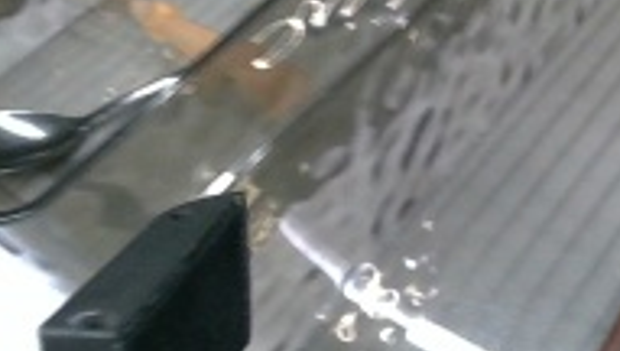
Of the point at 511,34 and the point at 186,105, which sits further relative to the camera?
the point at 511,34

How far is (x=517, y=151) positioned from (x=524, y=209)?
0.079 feet

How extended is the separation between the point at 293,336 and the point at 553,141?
109 millimetres

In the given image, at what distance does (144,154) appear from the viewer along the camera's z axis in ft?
0.58

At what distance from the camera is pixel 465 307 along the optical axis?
0.680 feet

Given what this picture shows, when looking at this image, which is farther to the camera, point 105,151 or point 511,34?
point 511,34

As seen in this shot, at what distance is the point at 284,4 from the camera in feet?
0.63

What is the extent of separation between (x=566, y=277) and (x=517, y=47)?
80 millimetres

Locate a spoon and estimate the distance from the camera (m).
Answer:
(14, 138), 0.268 m

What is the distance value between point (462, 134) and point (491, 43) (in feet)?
0.11

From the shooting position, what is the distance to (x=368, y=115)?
0.603 ft

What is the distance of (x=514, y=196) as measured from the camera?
0.740 ft

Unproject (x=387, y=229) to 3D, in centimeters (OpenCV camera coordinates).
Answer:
(2.5, 1.7, 22.4)

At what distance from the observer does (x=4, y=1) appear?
32.2cm

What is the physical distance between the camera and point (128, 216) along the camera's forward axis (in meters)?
0.18

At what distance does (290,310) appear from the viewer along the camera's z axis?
20.2 cm

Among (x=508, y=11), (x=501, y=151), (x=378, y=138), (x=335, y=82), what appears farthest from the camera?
(x=501, y=151)

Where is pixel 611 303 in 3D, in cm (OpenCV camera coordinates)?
(8.9, 3.8, 19.7)
